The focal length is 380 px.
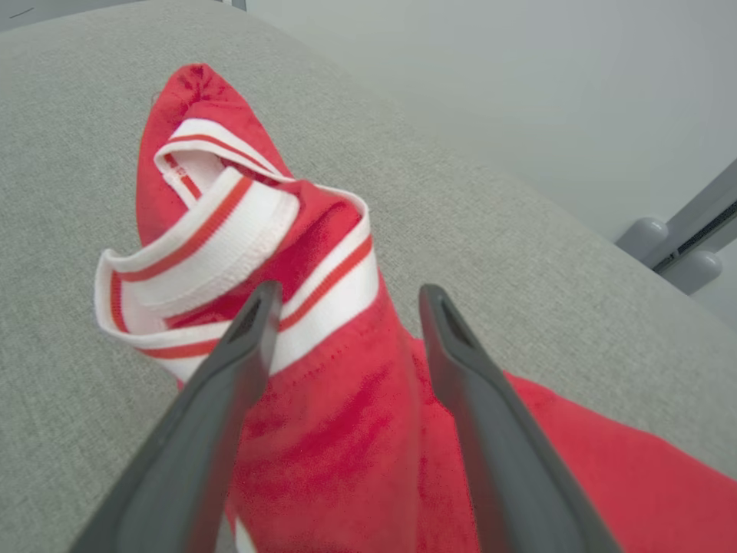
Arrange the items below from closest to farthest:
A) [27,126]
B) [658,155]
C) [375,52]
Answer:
[27,126] < [658,155] < [375,52]

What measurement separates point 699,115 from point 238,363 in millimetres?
496

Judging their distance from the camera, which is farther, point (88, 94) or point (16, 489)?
point (88, 94)

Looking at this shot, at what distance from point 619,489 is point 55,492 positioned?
21.9cm

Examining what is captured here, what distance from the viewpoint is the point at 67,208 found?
19.1 centimetres

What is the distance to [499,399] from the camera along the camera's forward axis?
7.3cm

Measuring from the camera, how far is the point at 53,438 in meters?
0.14

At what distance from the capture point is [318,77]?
0.35 metres

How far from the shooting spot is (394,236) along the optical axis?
238 millimetres

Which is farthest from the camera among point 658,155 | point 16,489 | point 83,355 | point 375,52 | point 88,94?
point 375,52

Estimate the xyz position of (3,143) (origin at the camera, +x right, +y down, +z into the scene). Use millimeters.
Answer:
(-220, -80, 207)

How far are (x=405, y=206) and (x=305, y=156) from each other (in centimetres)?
8.0

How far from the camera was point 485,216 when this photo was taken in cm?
27.7

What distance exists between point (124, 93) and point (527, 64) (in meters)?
0.43

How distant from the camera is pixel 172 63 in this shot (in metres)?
0.29

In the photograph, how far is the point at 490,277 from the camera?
24.1 centimetres

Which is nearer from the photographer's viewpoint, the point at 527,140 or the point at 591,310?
the point at 591,310

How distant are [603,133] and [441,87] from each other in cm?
22.2

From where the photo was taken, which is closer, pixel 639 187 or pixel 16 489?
pixel 16 489

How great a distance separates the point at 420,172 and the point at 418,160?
0.02 metres

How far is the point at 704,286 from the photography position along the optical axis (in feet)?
1.48

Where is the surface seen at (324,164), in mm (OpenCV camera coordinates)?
(-32, -80, 264)

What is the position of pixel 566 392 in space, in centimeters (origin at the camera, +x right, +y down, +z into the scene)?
(10.4, 6.2, 20.2)
